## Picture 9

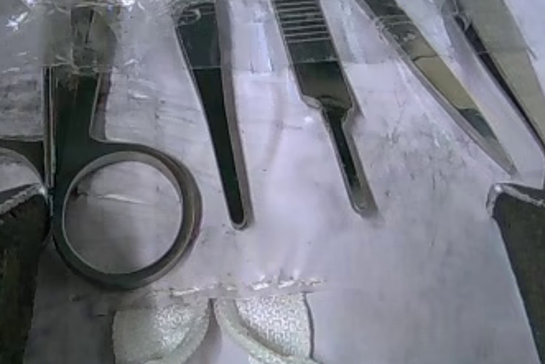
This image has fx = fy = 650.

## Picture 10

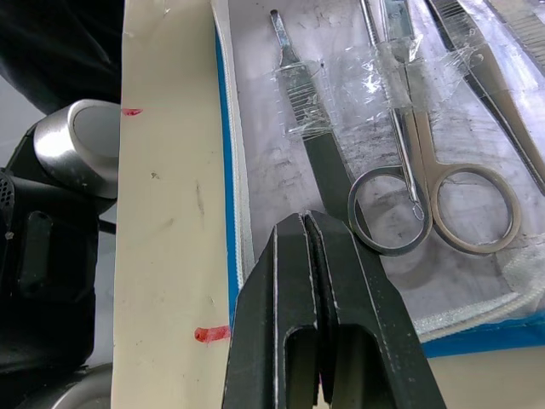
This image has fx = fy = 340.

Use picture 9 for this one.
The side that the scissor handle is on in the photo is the left.
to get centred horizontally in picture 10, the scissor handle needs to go left.
